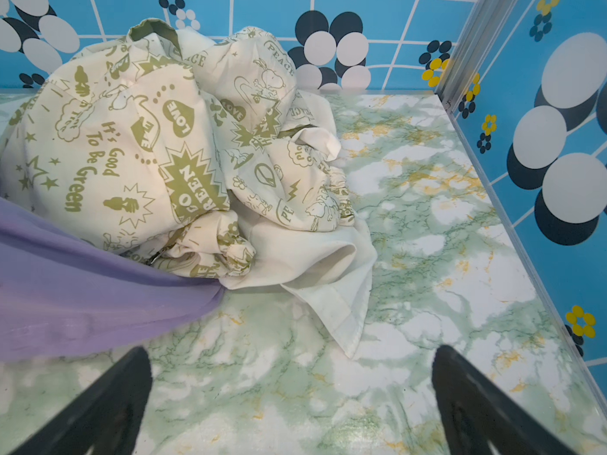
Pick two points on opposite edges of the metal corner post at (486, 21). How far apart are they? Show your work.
Real span ≈ 5.1 cm
Endpoints: (471, 13), (501, 29)
Span in pixels = sqrt((501 - 471)^2 + (29 - 13)^2) = 34 px
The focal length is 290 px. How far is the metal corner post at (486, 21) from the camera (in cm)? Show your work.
Depth = focal length * real span / span in pixels = 290 * 5.1 / 34 = 43.5 cm
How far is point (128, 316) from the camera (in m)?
0.241
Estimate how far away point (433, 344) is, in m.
0.292
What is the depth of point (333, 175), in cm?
36.9
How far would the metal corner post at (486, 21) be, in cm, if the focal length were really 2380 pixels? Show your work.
Depth = focal length * real span / span in pixels = 2380 * 5.1 / 34 = 357.0 cm
